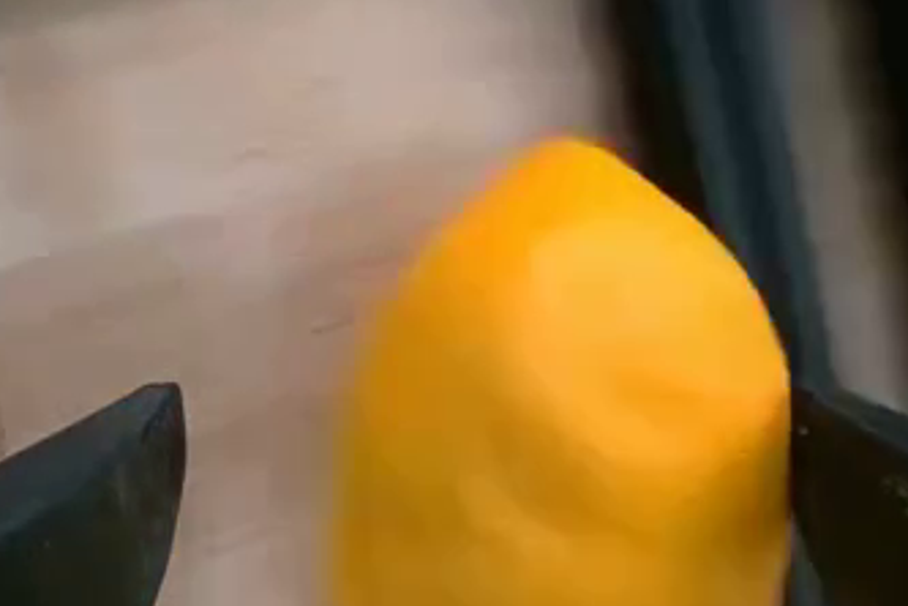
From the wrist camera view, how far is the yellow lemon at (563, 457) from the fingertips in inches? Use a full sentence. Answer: The separation between the fingertips and the yellow lemon at (563, 457) measures 0.7 inches.
